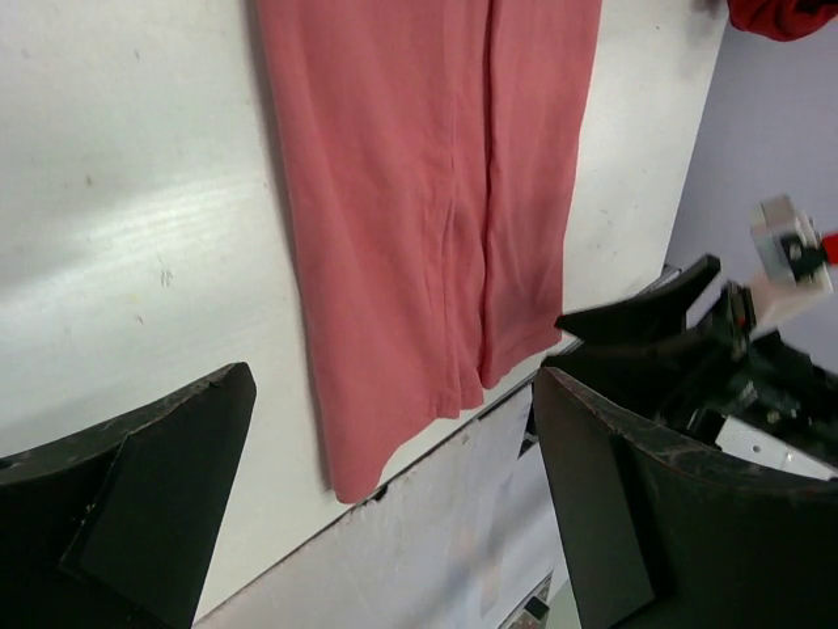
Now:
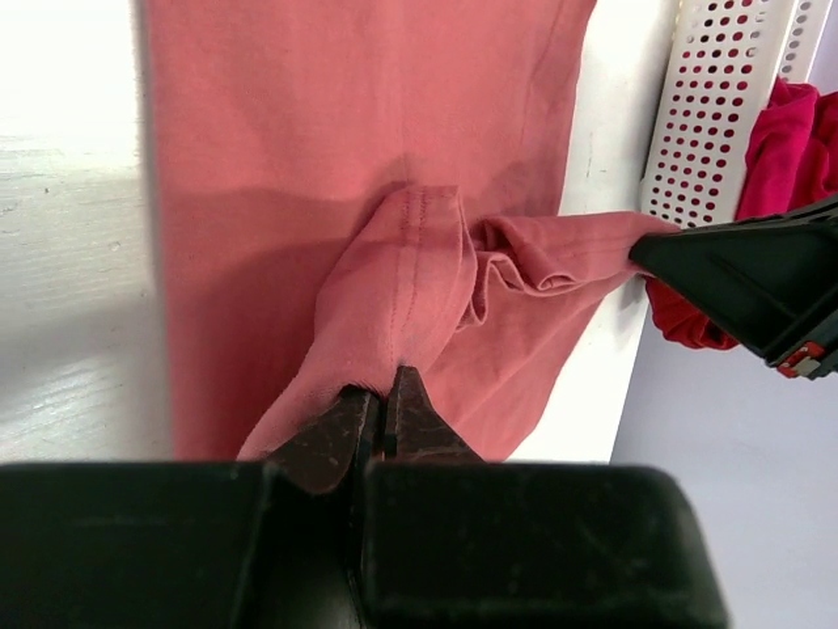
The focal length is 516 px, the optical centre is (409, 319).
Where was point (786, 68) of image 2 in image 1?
out of view
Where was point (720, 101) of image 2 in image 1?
out of view
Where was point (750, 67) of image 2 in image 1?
out of view
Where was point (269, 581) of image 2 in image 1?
on the gripper
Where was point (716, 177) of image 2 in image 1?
out of view
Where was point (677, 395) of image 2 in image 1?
[750, 155]
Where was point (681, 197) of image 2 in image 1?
out of view
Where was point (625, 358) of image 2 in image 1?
[693, 95]
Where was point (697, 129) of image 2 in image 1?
out of view
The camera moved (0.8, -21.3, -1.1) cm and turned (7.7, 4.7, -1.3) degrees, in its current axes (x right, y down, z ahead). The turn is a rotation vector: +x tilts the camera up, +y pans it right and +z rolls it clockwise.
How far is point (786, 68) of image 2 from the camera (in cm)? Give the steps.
Match in image 1: out of view, so can't triangulate
Depth: about 54.4 cm
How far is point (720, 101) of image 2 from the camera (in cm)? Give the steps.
Match in image 1: out of view, so can't triangulate
Depth: about 41.1 cm
